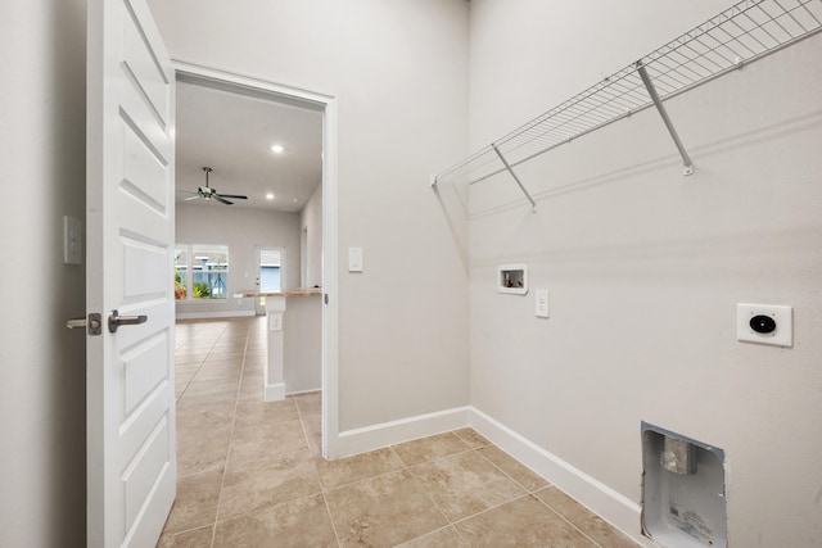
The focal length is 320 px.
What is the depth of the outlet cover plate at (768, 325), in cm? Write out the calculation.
Edge pixels: (736, 324), (792, 324)
Real span ≈ 16.1 cm
Apparent span = 792 - 736 = 56 px
Distance from the camera = focal length * real span / apparent span = 320 * 16.1 / 56 = 92.0 cm
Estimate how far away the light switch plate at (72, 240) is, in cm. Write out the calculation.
Edge pixels: (72, 217), (72, 264)
Real span ≈ 14.5 cm
Apparent span = 264 - 217 = 47 px
Distance from the camera = focal length * real span / apparent span = 320 * 14.5 / 47 = 98.7 cm
